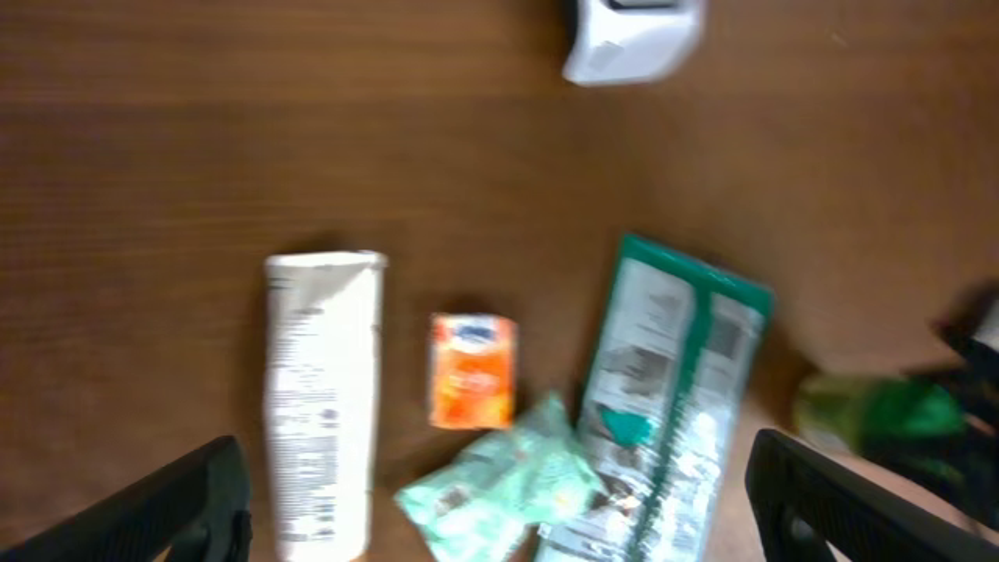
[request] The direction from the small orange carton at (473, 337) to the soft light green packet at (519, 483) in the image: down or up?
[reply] Down.
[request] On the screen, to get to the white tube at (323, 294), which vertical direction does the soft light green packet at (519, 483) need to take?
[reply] Up.
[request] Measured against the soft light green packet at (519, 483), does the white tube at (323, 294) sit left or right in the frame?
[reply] Left.
